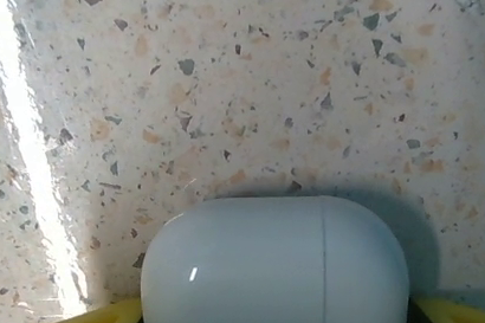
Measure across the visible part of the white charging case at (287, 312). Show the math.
True size: about 4.3 cm
Edge pixels: (143, 312), (406, 312)
Apparent size = 406 - 143 = 263 px
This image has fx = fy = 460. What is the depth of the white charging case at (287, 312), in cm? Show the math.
Distance from the camera = focal length * true size / apparent size = 460 * 4.3 / 263 = 7.5 cm
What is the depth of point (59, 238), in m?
0.089
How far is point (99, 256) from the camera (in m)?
0.090
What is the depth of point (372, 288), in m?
0.071
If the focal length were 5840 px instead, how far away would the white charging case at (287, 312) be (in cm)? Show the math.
Distance from the camera = focal length * true size / apparent size = 5840 * 4.3 / 263 = 95.5 cm
